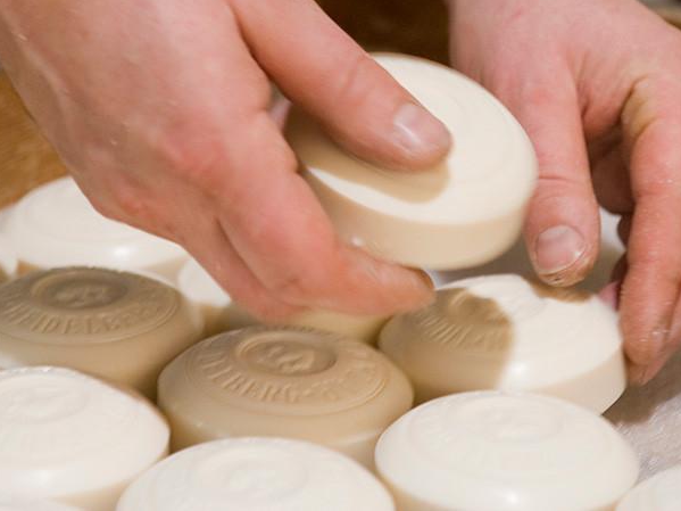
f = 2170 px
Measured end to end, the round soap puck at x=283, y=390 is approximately seventy-four millimetres.
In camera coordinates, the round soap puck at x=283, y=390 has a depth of six hundred thirty-one millimetres.
